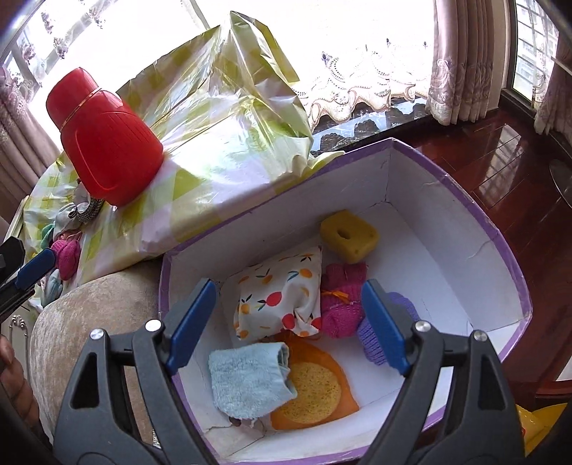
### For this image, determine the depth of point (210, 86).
Depth: 40.0 cm.

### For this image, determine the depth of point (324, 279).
Depth: 24.6 cm.

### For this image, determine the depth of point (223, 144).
Depth: 25.5 cm.

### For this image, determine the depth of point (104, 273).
Depth: 21.2 cm.

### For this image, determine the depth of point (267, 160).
Depth: 20.9 cm.

